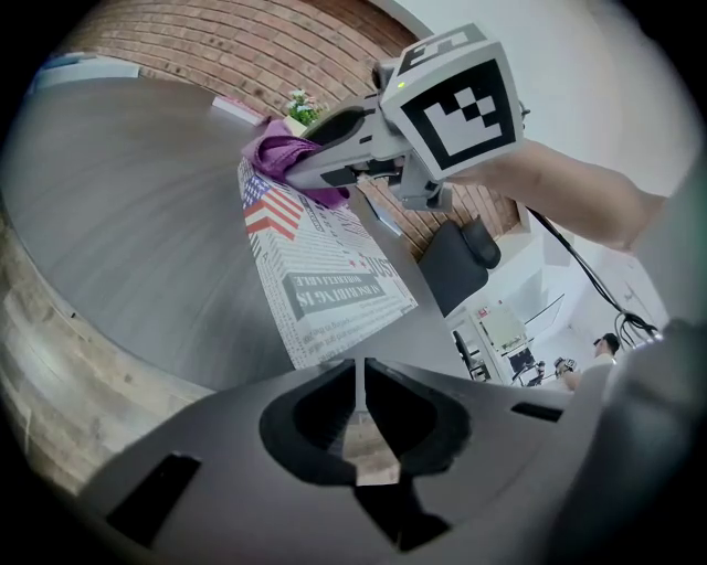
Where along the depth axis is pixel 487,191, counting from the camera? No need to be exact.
741 millimetres
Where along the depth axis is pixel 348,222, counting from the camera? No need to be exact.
221 millimetres
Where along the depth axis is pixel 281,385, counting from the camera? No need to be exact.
62 millimetres
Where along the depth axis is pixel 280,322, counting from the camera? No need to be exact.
101 millimetres
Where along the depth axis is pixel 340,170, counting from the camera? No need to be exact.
120 millimetres
